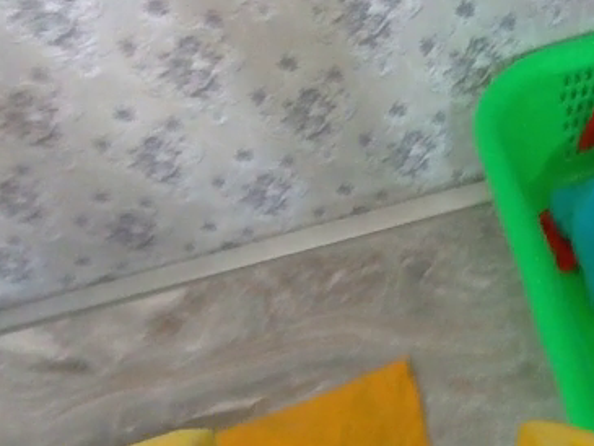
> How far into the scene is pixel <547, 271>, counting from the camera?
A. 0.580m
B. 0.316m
B. 0.316m
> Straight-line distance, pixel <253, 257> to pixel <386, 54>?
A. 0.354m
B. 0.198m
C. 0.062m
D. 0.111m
B. 0.198m
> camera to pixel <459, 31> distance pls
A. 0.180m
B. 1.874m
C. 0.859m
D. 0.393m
D. 0.393m
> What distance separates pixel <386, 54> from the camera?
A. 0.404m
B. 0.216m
A. 0.404m
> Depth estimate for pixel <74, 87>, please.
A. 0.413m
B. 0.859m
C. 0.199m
A. 0.413m
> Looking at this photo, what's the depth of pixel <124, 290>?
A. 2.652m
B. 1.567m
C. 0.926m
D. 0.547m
D. 0.547m
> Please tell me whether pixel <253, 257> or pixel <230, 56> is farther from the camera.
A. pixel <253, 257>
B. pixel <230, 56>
A. pixel <253, 257>
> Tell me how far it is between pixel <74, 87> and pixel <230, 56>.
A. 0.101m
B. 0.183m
A. 0.101m
